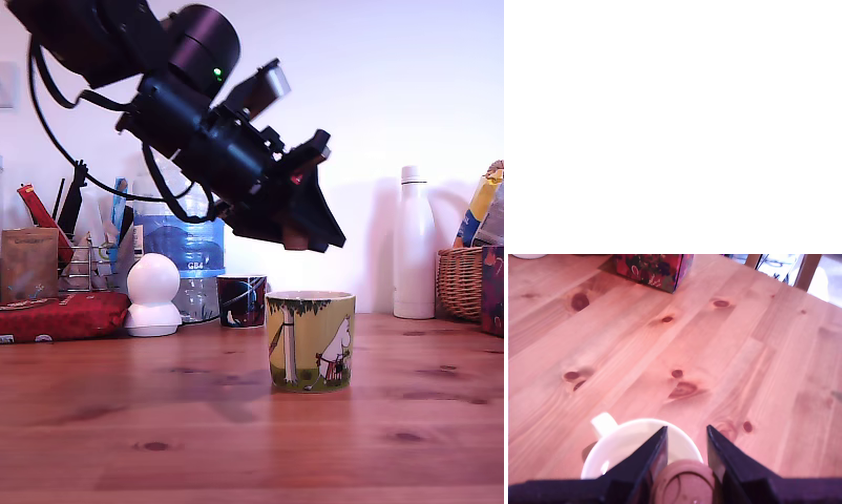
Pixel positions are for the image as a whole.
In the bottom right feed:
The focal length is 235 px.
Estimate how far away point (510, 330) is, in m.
0.310
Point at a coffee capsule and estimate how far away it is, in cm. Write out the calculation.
Location: (683, 483)
Edges: (654, 481), (715, 481)
Size in pixels = 715 - 654 = 61 px
Actual size ≈ 2.3 cm
Depth = focal length · actual size / size in pixels = 235 · 2.3 / 61 = 8.9 cm
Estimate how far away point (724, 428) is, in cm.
27.3
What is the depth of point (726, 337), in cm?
36.2
